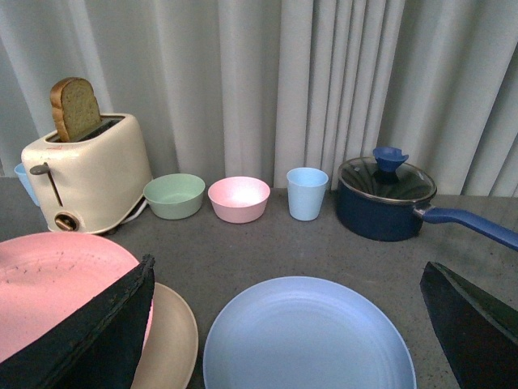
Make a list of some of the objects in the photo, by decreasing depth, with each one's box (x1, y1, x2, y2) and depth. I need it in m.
green bowl: [143, 173, 206, 220]; 0.649 m
pink bowl: [208, 177, 270, 224]; 0.641 m
gray curtain: [0, 0, 518, 197]; 0.623 m
light blue cup: [15, 163, 40, 207]; 0.567 m
light blue cup: [287, 167, 329, 221]; 0.545 m
bread slice: [50, 77, 101, 142]; 0.519 m
dark blue saucepan: [338, 147, 518, 250]; 0.506 m
cream toaster: [22, 113, 152, 233]; 0.483 m
light blue plate: [203, 276, 417, 389]; 0.384 m
beige plate: [131, 283, 198, 389]; 0.346 m

